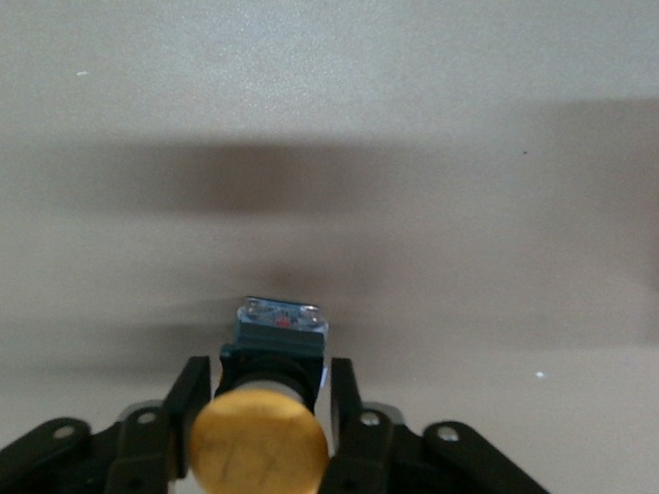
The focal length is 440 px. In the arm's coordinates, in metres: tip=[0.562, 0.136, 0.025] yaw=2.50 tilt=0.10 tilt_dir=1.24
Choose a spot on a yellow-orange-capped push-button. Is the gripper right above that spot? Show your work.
Yellow-orange-capped push-button: at (261, 439)
Spot straight below the gripper: (274, 346)
Gap right in the image ~ -0.001 m
Gap up in the image ~ 0.015 m (measured in the arm's xy plane; from this camera angle, the point appears below the landing spot)
Image right, in the arm's axes = (cos(yaw), sin(yaw)) = (cos(2.50), sin(2.50)) = (-0.801, 0.598)
Image up, in the arm's axes = (-sin(yaw), cos(yaw)) = (-0.598, -0.801)
Move = gap right * image right + gap up * image up = -0.001 * (-0.801, 0.598) + 0.015 * (-0.598, -0.801) = (-0.008, -0.013) m
Goal = tip + move = (0.562, 0.136) + (-0.008, -0.013) = (0.554, 0.123) m
Length of the move = sqrt((-0.008)**2 + (-0.013)**2) = 0.015 m
Lined up (within 0.02 m)? 0.015 < 0.02, so yes
